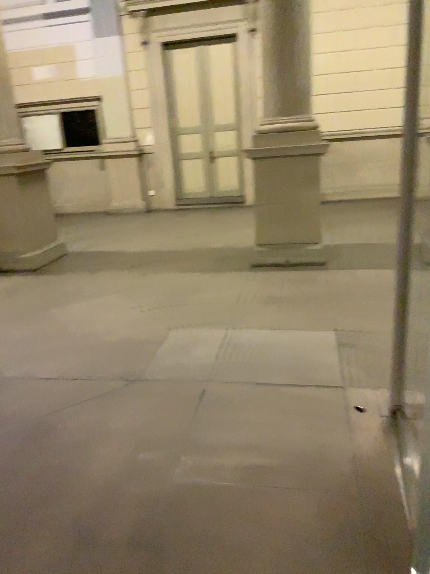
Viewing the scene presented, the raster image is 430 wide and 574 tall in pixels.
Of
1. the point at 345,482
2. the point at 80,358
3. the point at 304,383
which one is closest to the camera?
the point at 345,482

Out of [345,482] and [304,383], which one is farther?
[304,383]

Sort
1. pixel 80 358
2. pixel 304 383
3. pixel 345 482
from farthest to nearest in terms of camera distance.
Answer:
pixel 80 358
pixel 304 383
pixel 345 482

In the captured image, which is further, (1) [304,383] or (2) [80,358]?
(2) [80,358]

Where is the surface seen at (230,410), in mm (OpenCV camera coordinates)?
(96, 744, 2729)

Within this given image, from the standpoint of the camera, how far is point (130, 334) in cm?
390

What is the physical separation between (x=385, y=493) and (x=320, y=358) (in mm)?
1289

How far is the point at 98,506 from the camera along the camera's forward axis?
2.07 meters

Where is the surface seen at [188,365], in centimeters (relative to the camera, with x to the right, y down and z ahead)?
(-18, 59, 330)

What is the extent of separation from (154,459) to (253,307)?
2.13 m

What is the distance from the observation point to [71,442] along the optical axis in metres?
2.54

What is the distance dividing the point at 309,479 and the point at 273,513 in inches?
10.0

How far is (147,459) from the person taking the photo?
236cm

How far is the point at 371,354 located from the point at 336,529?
62.5 inches

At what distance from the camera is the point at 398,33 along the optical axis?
2793mm

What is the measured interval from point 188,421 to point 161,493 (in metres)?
0.56

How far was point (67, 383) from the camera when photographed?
317cm

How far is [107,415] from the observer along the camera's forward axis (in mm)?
2766

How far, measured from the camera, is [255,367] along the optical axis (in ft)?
10.5

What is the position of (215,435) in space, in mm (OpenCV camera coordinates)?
(5, 816, 2514)

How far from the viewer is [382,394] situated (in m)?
2.76

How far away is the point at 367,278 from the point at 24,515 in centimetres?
363
